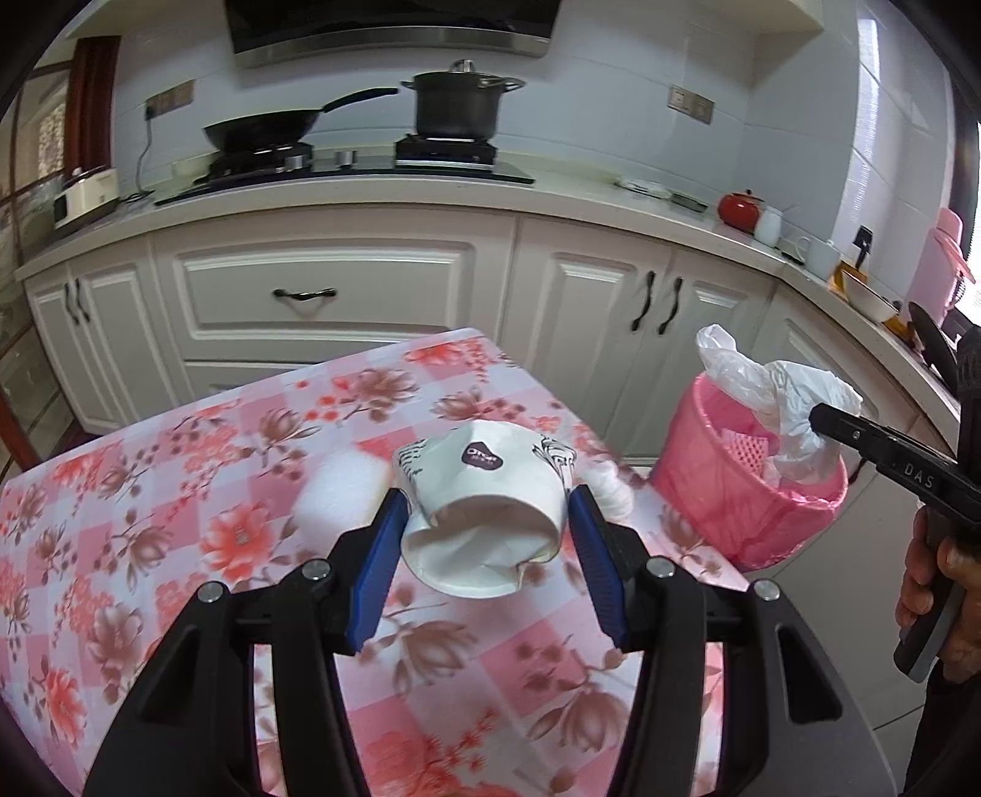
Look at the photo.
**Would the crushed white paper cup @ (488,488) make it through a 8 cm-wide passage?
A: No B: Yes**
B: Yes

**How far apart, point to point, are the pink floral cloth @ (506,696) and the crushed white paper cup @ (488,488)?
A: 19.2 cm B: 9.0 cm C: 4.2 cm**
A: 19.2 cm

